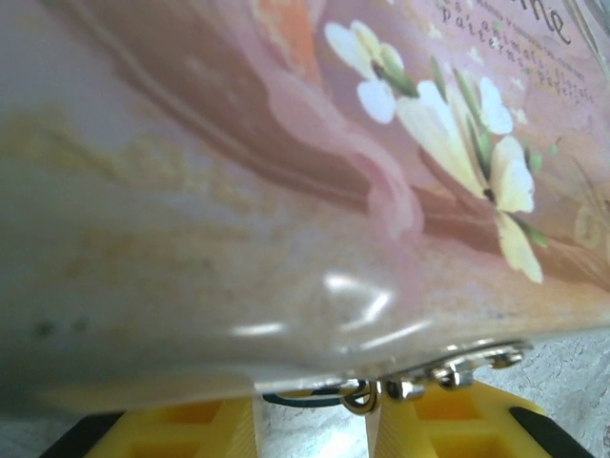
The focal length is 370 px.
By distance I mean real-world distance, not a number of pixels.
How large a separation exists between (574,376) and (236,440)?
22.8 cm

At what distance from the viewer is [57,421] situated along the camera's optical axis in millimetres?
79

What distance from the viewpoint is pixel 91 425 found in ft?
0.194

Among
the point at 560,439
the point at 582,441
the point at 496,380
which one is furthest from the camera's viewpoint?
the point at 582,441

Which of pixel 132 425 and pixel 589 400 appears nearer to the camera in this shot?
pixel 132 425

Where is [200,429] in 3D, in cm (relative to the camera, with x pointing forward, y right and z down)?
(5.8, -1.6, 3.1)

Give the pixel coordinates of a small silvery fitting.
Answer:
[467, 363]

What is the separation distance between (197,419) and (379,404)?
1.33 inches

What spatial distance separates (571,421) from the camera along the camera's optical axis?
0.633 feet

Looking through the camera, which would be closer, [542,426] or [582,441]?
[542,426]

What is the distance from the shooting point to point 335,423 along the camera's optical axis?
11.8 cm

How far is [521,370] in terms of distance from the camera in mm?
183

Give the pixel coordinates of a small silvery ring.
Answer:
(361, 402)

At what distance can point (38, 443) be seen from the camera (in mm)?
77

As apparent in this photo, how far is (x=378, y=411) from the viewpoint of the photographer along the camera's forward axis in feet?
0.239

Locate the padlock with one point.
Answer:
(300,400)

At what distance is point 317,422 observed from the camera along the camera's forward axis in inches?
4.49

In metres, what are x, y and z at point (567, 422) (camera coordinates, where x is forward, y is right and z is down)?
(0.192, 0.137, 0.100)
